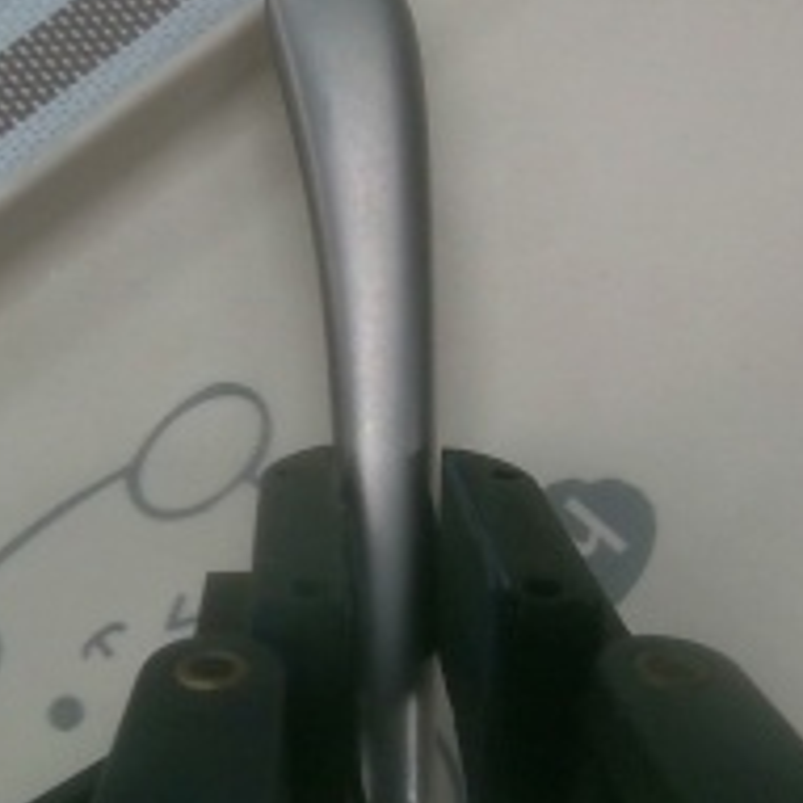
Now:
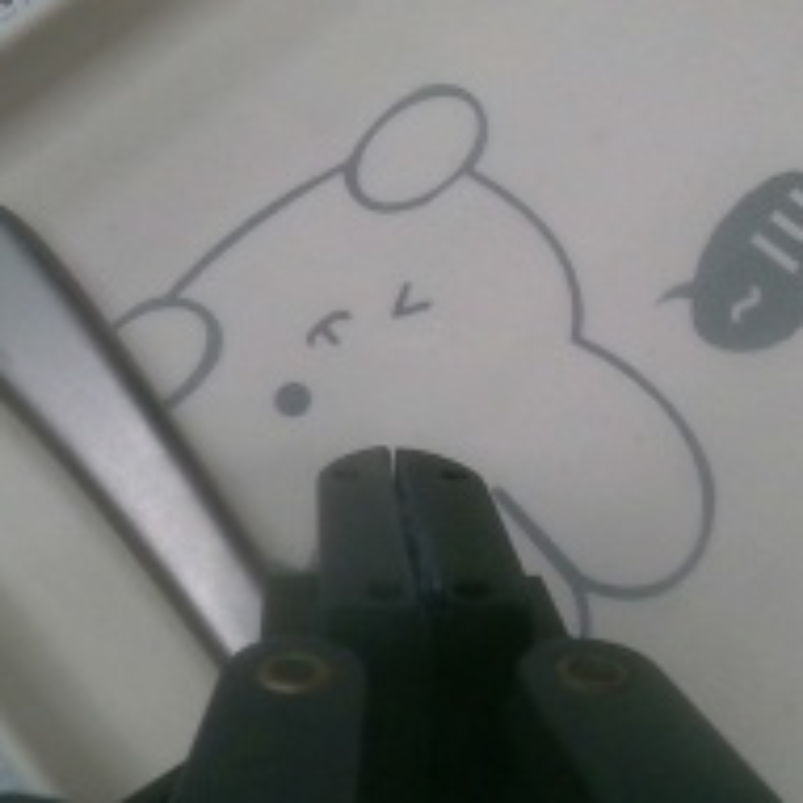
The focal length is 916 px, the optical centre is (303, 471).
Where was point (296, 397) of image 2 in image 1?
[69, 711]
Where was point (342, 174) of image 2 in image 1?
[124, 479]
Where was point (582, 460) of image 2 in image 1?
hidden
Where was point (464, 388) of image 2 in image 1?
hidden
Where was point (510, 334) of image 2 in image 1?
hidden
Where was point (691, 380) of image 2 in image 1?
hidden
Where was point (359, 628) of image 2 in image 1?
on the gripper
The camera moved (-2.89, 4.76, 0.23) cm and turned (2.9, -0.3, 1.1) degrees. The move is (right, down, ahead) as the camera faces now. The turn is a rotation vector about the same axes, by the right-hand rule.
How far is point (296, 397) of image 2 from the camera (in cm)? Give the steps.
Same point in image 1: (69, 711)
Lens distortion: small
Without the rotation = (69, 711) rotated by (-2.9, 0.3, -1.1) degrees = (76, 765)
Parallax in y = 765 - 397 = 368 px
Pixels from centre = 765 - 471 = 294 px
Depth = (focal length * move down - pixels from centre * move ahead) / parallax = (916 * 4.76 - 294 * 0.23) / 368 = (4360.16 - 67.62) / 368 = 4292.54 / 368 = 11.7 cm
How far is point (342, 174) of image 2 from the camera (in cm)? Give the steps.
Same point in image 1: (124, 479)
Lens distortion: small
Without the rotation = (124, 479) rotated by (-2.9, 0.3, -1.1) degrees = (129, 529)
Parallax in y = 529 - 174 = 355 px
Pixels from centre = 529 - 471 = 58 px
Depth = (focal length * move down - pixels from centre * move ahead) / parallax = (916 * 4.76 - 58 * 0.23) / 355 = (4360.16 - 13.34) / 355 = 4346.82 / 355 = 12.2 cm
